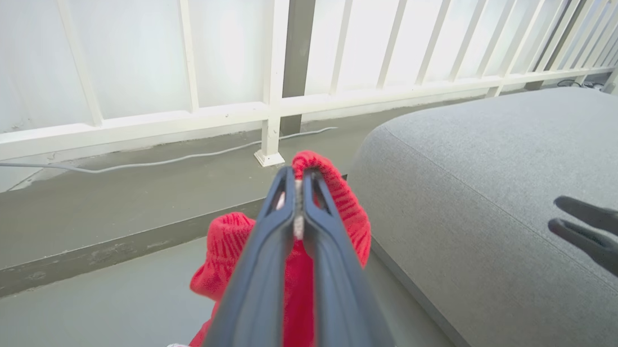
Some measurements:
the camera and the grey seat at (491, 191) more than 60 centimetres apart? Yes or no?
no
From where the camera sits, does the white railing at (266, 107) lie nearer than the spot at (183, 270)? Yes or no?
no
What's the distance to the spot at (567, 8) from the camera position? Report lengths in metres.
1.360
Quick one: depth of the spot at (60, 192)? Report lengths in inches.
23.3
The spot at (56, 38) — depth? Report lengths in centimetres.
56.2
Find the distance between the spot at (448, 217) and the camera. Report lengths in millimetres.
434
